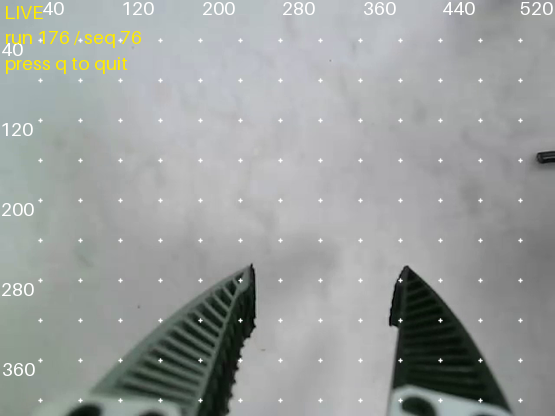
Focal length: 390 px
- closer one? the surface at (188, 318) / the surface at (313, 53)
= surface at (188, 318)
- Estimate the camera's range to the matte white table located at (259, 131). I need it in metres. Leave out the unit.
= 0.155
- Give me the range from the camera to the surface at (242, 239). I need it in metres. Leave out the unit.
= 0.153
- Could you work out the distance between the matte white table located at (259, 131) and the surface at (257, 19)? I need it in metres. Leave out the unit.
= 0.045
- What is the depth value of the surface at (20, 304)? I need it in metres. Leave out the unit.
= 0.164
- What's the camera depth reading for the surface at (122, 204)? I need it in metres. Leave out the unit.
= 0.161
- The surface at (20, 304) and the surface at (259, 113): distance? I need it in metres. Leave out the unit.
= 0.126
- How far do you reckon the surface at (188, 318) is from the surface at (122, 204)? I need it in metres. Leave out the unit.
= 0.076
